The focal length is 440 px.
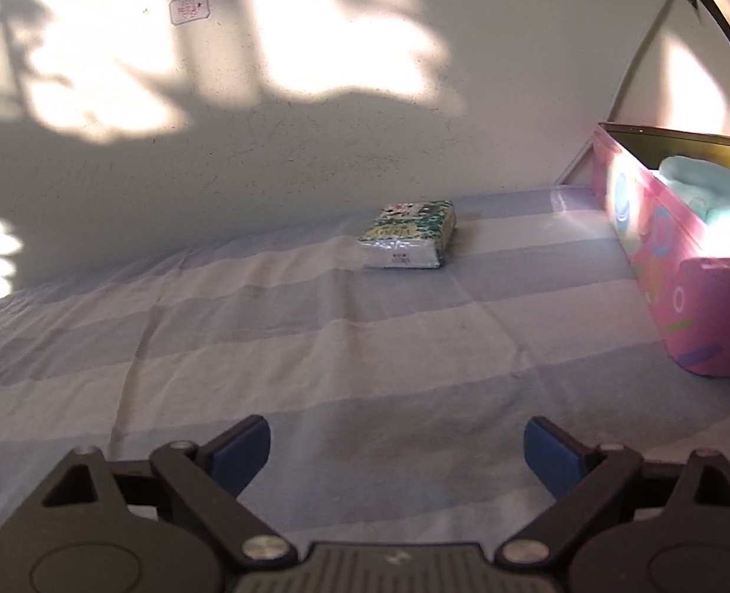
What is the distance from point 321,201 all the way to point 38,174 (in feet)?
0.96

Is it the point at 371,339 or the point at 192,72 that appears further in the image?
the point at 192,72

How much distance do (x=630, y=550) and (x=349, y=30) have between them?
1.236ft

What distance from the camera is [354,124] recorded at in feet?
1.19

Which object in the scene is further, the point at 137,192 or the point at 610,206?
the point at 137,192

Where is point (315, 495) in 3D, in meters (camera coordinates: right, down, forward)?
(-0.020, 0.075, 0.155)

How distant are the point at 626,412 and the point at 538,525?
0.13 metres

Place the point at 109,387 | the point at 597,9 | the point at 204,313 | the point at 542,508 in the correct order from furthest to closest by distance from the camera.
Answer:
the point at 597,9
the point at 204,313
the point at 109,387
the point at 542,508

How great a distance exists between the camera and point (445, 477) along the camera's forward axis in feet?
0.50

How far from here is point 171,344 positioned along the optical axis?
253 mm

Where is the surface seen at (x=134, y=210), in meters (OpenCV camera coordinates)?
(-0.220, -0.084, 0.375)

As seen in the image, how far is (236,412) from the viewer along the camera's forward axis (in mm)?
198

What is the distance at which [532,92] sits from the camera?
36.0cm

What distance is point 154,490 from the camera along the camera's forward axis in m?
0.09

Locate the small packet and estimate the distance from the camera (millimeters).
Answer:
(408, 235), 282 millimeters

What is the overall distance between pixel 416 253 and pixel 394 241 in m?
0.02

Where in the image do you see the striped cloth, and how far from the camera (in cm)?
[288,352], 23.1 cm

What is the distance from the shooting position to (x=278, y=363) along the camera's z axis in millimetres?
224

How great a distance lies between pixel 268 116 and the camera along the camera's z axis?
35.0 cm
